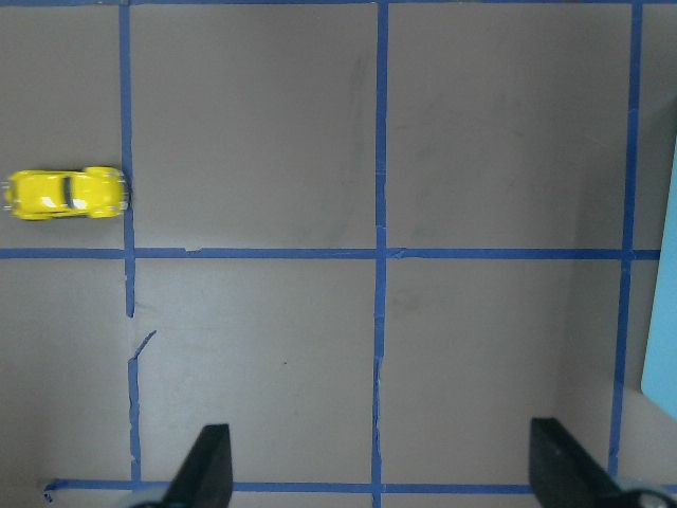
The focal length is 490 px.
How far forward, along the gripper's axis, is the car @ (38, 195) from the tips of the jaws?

Approximately 30.5 cm

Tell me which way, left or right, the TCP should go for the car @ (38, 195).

Left

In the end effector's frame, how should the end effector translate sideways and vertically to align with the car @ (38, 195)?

29.5 cm to the left, 8.5 cm up

